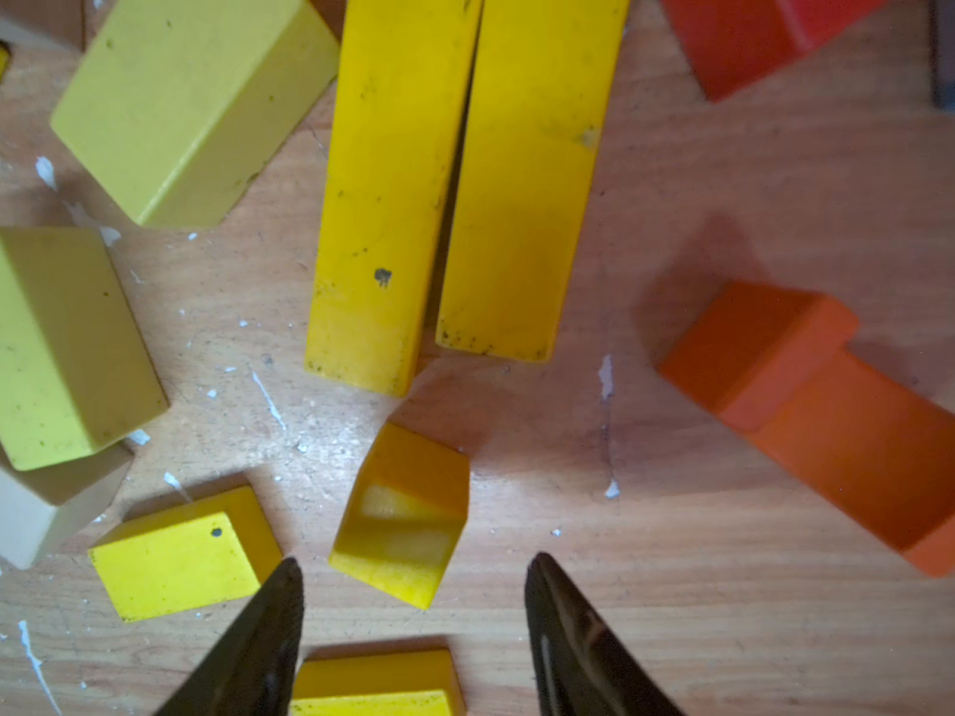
Of the yellow cube located at [198, 83] and the small yellow block located at [194, 555], the fingers are closer to the small yellow block.
